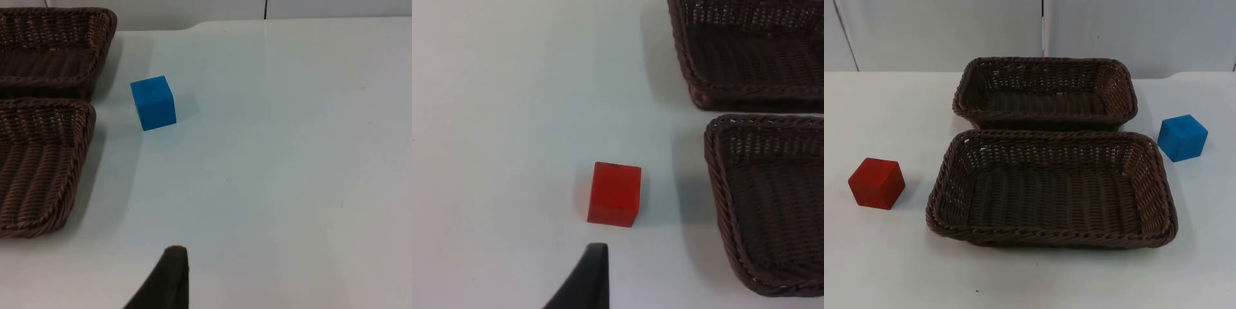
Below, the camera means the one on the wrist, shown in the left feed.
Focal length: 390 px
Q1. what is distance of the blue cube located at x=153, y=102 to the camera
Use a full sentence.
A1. Seen from the camera, the blue cube located at x=153, y=102 lies at a depth of 515 millimetres.

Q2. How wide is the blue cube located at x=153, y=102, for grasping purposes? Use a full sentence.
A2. The physical width of the blue cube located at x=153, y=102 comes out to 51 millimetres.

